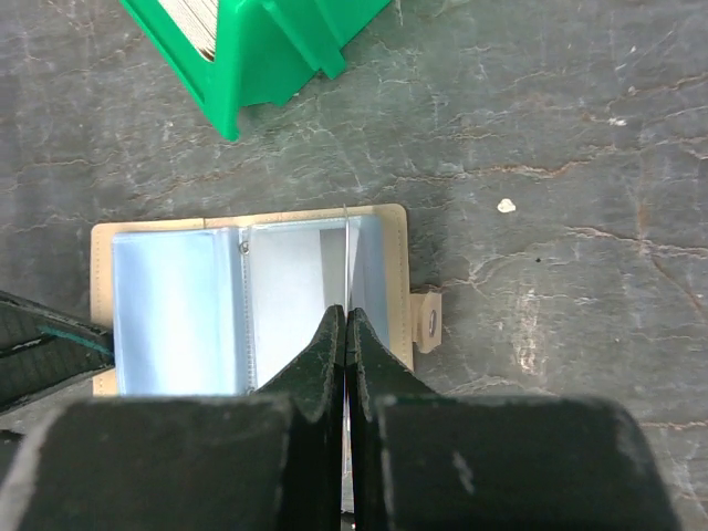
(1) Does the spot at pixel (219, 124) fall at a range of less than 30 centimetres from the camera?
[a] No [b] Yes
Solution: b
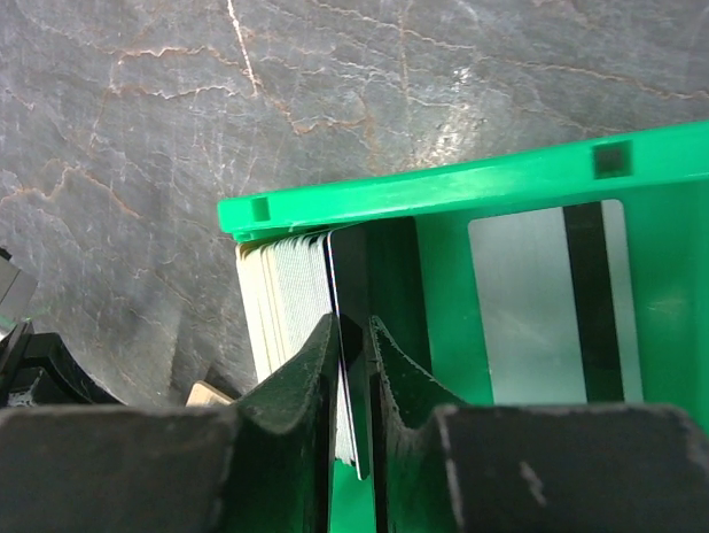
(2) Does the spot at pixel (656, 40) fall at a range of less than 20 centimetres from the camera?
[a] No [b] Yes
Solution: b
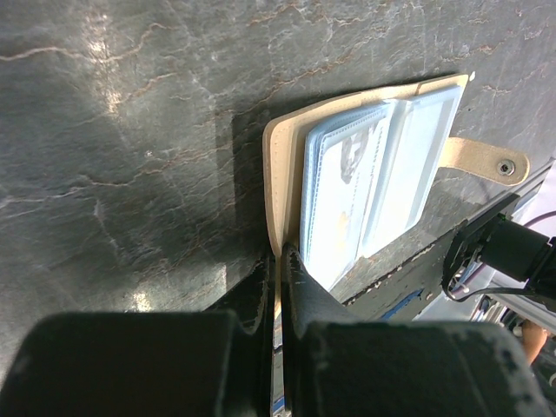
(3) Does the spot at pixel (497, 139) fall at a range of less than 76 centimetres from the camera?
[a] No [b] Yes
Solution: b
